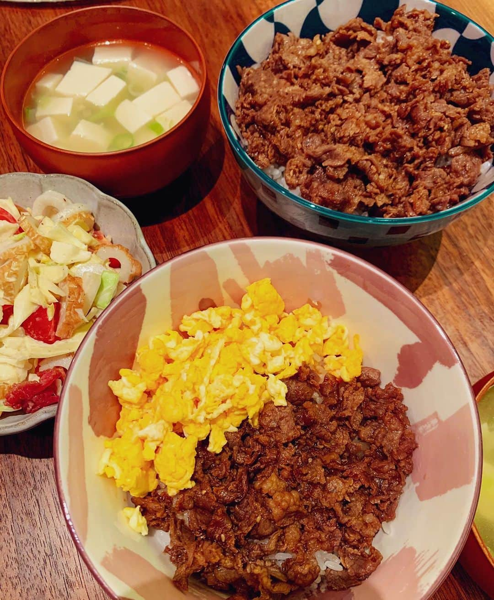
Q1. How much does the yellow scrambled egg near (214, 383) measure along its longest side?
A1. 11.1 cm

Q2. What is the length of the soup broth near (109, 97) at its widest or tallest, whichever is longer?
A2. 9.5 cm

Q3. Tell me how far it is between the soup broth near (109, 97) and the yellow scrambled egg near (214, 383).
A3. 17.9 cm

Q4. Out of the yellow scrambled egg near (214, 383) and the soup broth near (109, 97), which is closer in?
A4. the yellow scrambled egg

